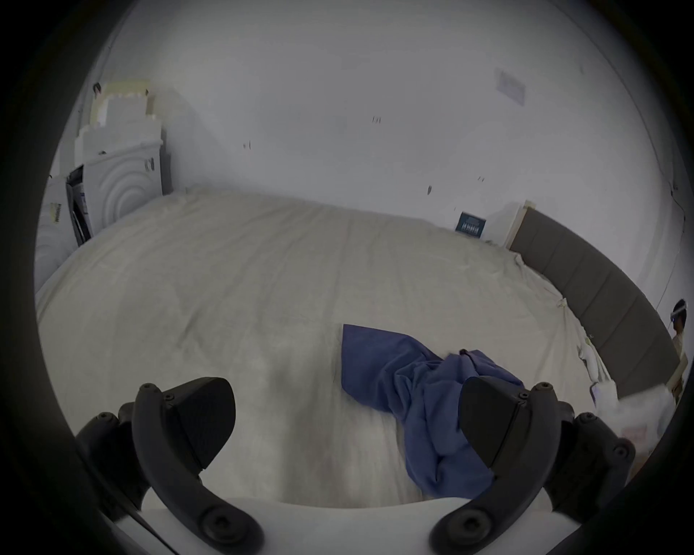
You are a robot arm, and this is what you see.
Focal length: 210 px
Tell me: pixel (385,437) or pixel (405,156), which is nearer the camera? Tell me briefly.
pixel (385,437)

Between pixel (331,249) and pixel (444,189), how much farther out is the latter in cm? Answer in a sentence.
I'd say 37.3 cm.

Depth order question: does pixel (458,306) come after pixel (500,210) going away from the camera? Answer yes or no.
No.

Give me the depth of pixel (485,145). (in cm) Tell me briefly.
Looks like 74.8 cm.

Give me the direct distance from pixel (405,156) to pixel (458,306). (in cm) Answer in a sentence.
They're about 77.0 cm apart.

